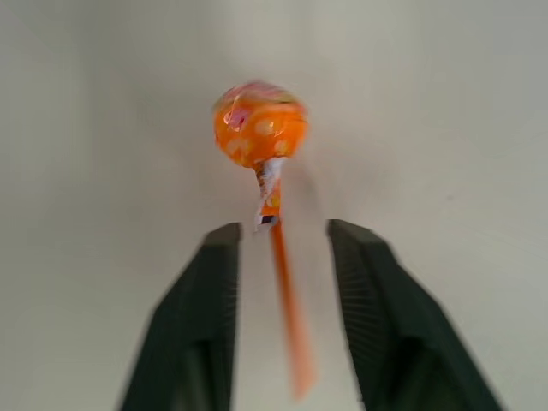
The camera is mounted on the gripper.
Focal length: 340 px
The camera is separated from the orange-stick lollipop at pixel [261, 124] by 10 cm.
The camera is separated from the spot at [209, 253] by 8 cm.
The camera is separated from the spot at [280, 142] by 10 cm.
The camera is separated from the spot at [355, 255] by 8 cm.
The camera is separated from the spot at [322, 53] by 13 cm.
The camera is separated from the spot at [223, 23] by 13 cm.
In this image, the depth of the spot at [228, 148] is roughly 11 cm.
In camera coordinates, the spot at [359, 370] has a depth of 8 cm.
